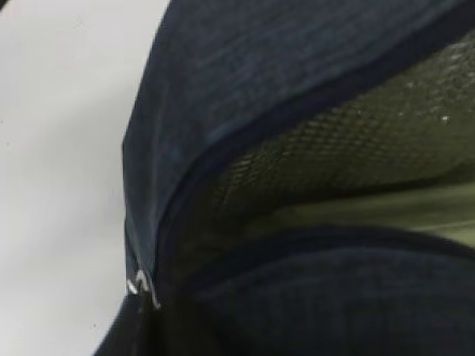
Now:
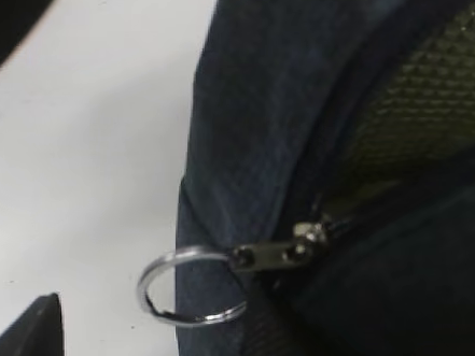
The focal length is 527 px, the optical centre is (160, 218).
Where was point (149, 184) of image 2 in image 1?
[112, 194]
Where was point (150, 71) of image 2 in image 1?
[115, 89]
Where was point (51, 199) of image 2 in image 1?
[26, 207]
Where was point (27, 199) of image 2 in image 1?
[5, 207]
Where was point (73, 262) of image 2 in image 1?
[45, 263]
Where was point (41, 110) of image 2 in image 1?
[17, 125]
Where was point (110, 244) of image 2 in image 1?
[77, 247]
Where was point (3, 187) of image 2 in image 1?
out of view
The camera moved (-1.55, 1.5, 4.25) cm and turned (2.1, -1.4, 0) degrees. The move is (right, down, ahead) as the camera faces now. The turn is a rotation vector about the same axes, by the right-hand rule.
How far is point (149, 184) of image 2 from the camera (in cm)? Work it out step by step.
Same point in image 1: (112, 194)
Lens distortion: small
Without the rotation = (112, 194) rotated by (-2.1, 1.4, 0) degrees = (125, 213)
Shift in y = 213 - 184 = 29 px
Pixels from centre = 213 - 218 = -5 px
Depth = (focal length * move down - pixels from centre * move ahead) / shift = (527 * 1.5 - (-5) * 4.25) / 29 = (790.5 - (-21.25)) / 29 = 811.75 / 29 = 28.0 cm
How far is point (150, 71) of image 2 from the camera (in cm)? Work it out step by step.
Same point in image 1: (115, 89)
Lens distortion: small
Without the rotation = (115, 89) rotated by (-2.1, 1.4, 0) degrees = (128, 110)
Shift in y = 110 - 71 = 39 px
Pixels from centre = 110 - 218 = -108 px
Depth = (focal length * move down - pixels from centre * move ahead) / shift = (527 * 1.5 - (-108) * 4.25) / 39 = (790.5 - (-459)) / 39 = 1249.5 / 39 = 32.0 cm
